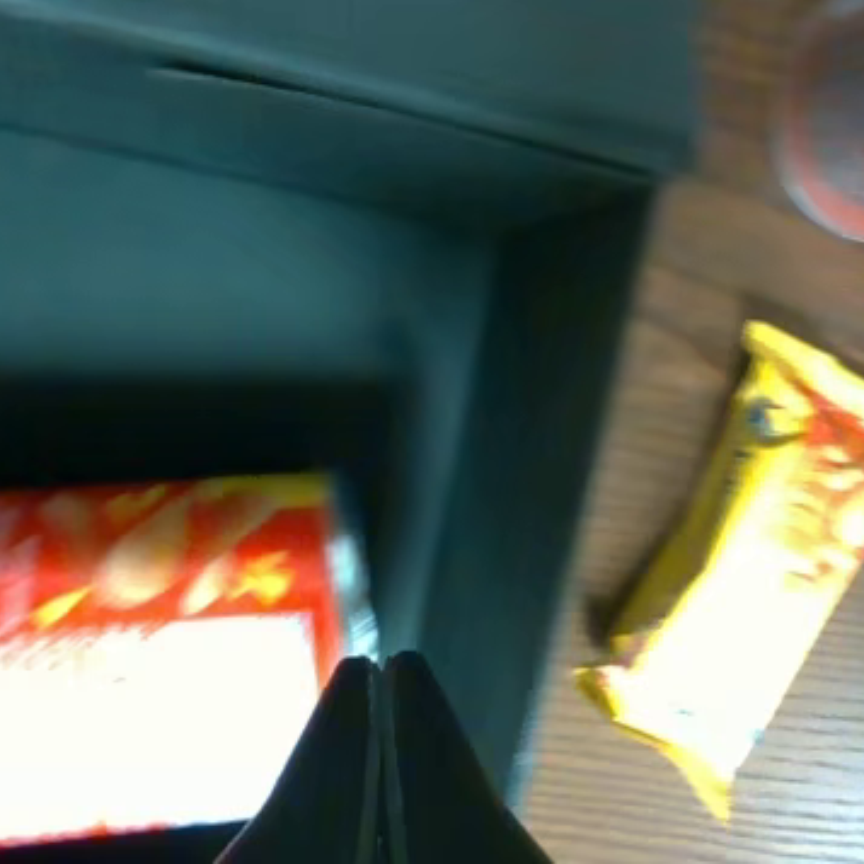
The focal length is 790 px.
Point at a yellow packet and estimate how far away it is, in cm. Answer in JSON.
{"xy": [826, 439], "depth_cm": 18.8}
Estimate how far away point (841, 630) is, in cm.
23.0
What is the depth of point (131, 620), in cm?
12.9
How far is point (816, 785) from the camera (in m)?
0.237
